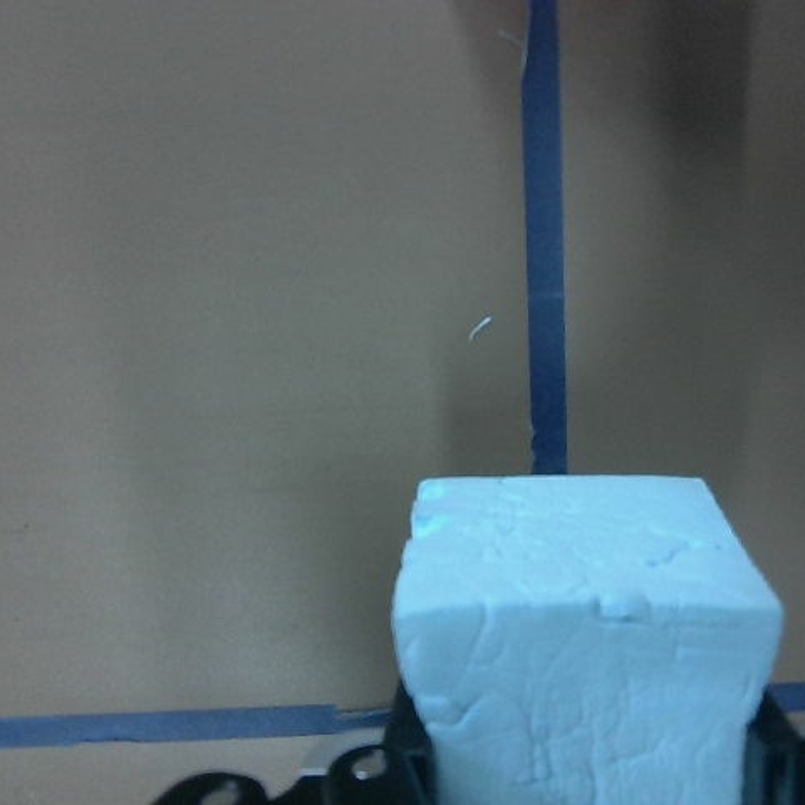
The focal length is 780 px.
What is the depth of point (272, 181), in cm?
21.6
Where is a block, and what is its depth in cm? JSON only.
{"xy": [586, 621], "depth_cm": 12.5}
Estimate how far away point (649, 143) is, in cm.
21.9
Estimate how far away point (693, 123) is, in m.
0.218
